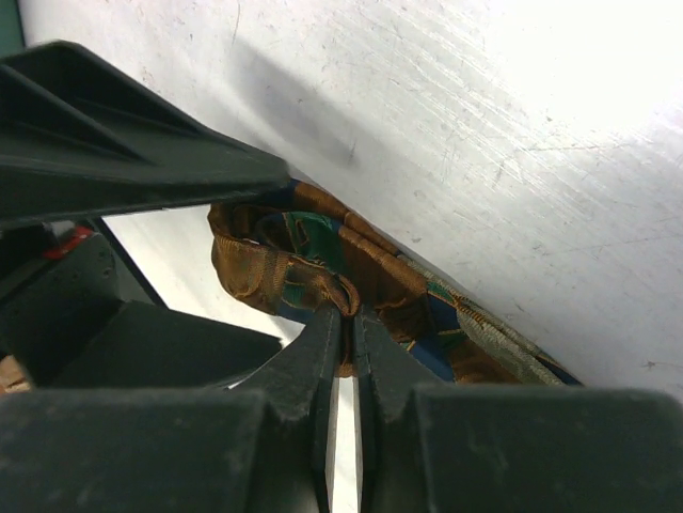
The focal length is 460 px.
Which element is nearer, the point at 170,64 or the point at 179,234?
the point at 170,64

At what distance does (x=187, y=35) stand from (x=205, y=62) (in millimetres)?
15

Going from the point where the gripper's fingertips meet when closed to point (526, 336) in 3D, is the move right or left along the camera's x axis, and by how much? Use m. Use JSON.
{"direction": "right", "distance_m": 0.052}

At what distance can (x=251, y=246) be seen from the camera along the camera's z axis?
0.15 m

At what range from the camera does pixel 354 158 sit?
0.505 ft

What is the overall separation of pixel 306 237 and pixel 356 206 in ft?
0.07

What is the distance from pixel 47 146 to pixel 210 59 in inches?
3.49

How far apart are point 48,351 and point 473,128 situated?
16.8cm

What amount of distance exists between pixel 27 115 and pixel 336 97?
0.293ft

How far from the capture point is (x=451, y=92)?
116 mm

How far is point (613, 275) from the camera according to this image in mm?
105

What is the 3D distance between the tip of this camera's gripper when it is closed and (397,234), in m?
0.03

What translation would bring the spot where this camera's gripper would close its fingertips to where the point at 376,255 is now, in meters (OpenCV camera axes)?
(0.010, -0.018, -0.002)

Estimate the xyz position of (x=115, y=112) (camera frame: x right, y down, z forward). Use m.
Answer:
(-0.070, -0.045, 0.145)

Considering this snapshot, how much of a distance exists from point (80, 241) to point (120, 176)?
7.8cm

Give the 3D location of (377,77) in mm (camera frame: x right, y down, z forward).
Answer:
(10, -51, 132)

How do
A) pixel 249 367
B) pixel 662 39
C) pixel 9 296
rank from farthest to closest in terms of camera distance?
pixel 249 367
pixel 9 296
pixel 662 39

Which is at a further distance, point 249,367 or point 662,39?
point 249,367

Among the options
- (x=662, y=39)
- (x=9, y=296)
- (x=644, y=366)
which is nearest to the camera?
(x=662, y=39)

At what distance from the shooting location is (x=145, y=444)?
0.03 meters

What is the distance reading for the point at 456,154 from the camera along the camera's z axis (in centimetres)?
12.3

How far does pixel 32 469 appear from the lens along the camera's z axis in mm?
31

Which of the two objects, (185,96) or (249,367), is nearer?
(249,367)

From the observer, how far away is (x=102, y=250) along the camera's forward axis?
0.19 m

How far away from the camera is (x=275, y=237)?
6.57 inches

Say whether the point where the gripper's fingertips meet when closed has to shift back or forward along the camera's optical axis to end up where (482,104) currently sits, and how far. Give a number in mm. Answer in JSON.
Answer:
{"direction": "back", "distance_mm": 38}

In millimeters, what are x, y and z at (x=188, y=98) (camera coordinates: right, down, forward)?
(-73, -75, 222)
